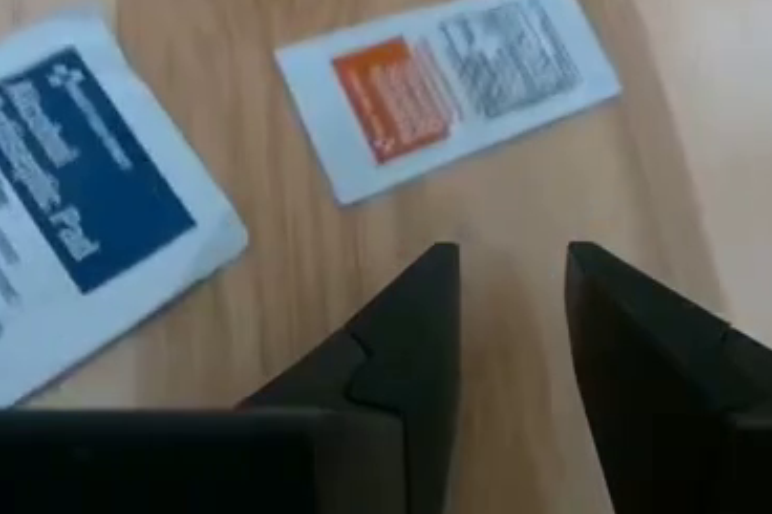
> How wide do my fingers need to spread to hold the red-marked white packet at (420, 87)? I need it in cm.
I'd say 3.1 centimeters.
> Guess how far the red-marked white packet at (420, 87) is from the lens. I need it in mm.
Its depth is about 128 millimeters.
